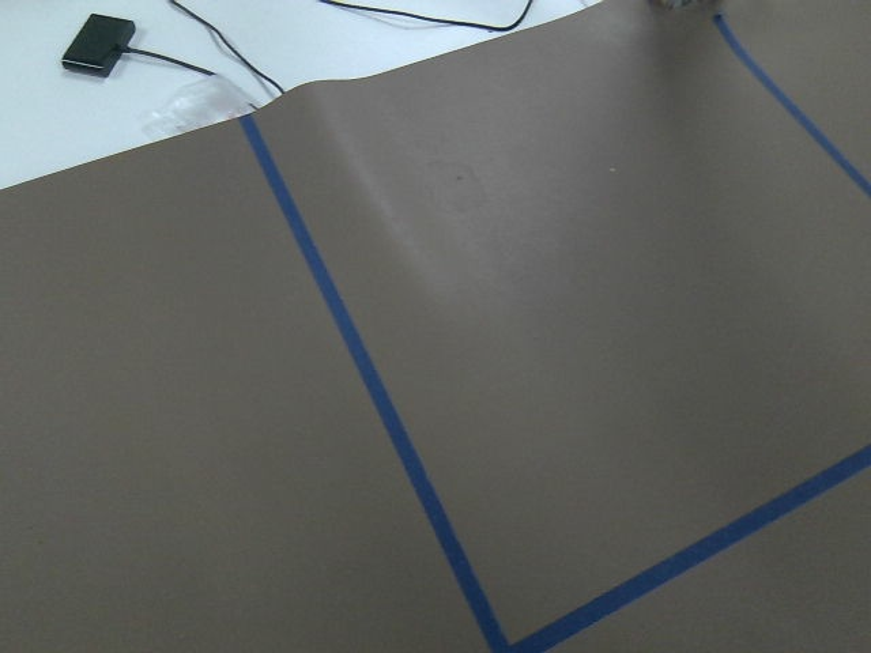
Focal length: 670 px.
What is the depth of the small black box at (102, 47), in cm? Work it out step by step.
Physical size: about 4.8 cm
Opposite edges: (79, 33), (119, 57)
Size in pixels = sqrt((119 - 79)^2 + (57 - 33)^2) = 47 px
Depth = focal length * physical size / size in pixels = 670 * 4.8 / 47 = 68.4 cm
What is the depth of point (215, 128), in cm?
49.4
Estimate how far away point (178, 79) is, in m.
0.65
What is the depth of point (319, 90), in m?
0.51
